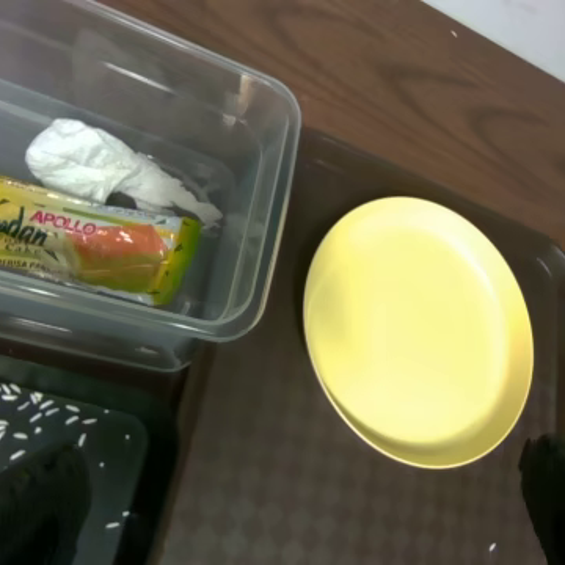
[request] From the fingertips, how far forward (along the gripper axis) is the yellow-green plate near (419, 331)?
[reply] It's 24.2 centimeters.
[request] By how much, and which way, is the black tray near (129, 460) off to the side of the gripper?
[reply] About 9.3 centimeters left.
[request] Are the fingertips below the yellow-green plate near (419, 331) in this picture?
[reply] Yes.
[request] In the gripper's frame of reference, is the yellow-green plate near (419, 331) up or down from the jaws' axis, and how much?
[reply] Shift 12.0 centimeters down.
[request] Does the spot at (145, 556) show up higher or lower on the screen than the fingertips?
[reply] In the photo, the spot at (145, 556) appears lower than the fingertips.
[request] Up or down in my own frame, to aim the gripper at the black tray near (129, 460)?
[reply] It's down in the gripper's frame.
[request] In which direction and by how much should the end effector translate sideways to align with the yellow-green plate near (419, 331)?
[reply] From here, 8.2 centimeters right.
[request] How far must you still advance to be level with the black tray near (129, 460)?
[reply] About 12.9 centimeters, forward only.
